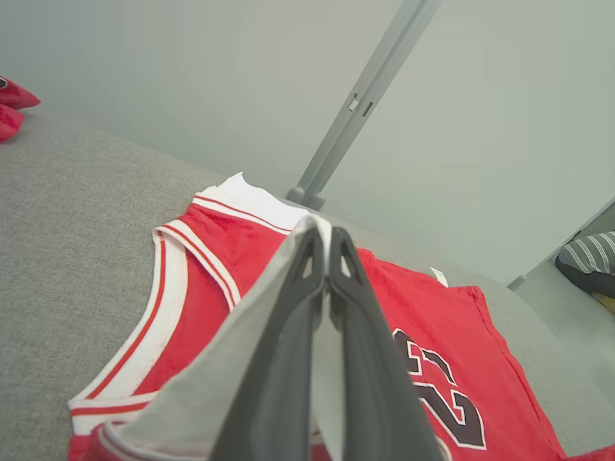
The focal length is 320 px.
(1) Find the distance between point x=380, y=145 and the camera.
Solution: 0.715m
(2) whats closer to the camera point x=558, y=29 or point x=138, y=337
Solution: point x=138, y=337
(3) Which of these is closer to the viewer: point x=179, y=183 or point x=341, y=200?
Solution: point x=179, y=183
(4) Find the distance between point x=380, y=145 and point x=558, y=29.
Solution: 0.408m
